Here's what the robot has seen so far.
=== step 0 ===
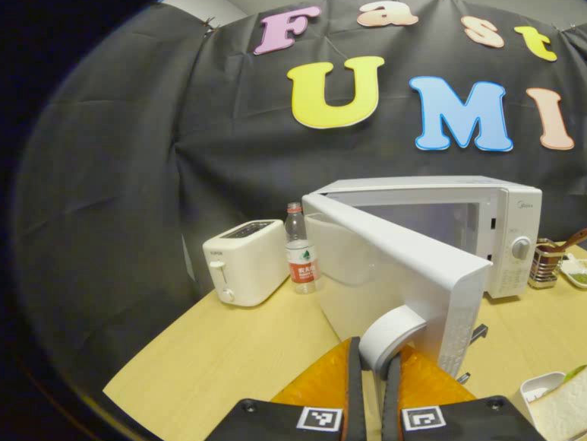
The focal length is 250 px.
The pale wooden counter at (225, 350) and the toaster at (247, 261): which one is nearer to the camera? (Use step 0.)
the pale wooden counter
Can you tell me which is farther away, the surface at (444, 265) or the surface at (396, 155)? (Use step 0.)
the surface at (396, 155)
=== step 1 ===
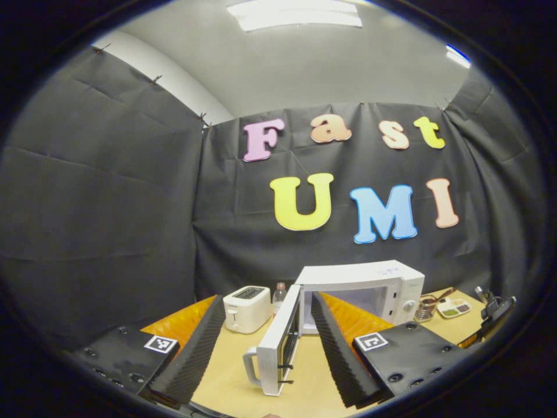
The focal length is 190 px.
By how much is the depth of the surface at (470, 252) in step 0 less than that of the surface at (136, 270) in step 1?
9.5 inches
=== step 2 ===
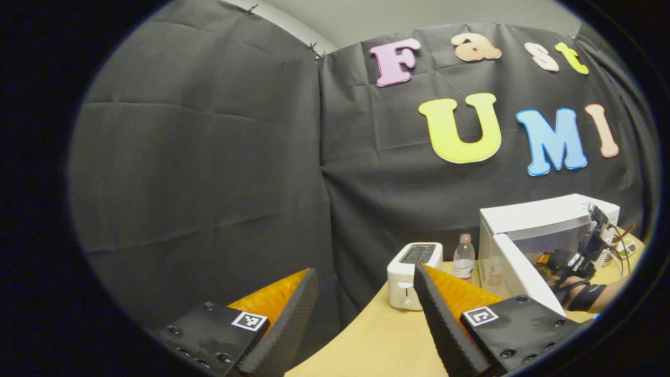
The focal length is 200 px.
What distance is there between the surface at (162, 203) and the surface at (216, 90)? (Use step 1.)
89.2 inches
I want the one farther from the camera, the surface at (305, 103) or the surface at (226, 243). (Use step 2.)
the surface at (305, 103)
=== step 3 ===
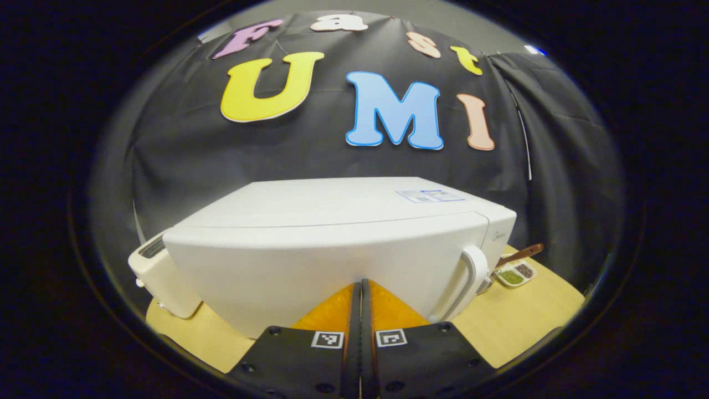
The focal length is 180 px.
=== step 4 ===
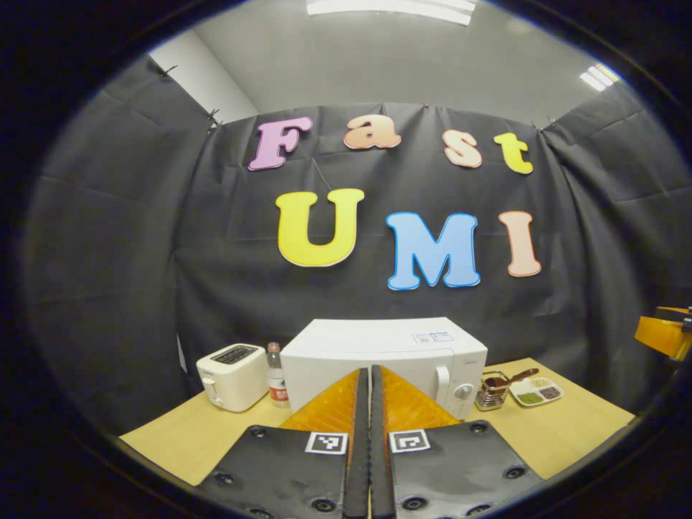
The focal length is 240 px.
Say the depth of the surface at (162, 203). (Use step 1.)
33.8 inches
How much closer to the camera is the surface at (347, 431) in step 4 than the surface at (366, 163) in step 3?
17.6 inches
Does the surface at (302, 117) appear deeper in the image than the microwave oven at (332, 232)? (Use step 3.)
yep
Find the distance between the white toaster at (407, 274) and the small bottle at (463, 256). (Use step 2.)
7.4 inches
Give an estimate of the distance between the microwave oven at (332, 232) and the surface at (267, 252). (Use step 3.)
2.1 inches
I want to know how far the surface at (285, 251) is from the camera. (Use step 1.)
36.9 inches
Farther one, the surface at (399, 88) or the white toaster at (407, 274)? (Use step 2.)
the surface at (399, 88)
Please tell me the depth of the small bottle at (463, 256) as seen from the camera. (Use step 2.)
18.0 inches
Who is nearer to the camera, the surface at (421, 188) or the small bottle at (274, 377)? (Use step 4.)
the small bottle at (274, 377)
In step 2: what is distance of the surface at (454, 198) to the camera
26.6 inches
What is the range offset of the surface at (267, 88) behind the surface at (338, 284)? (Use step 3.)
10.2 inches
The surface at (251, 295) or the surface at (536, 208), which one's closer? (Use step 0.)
the surface at (536, 208)
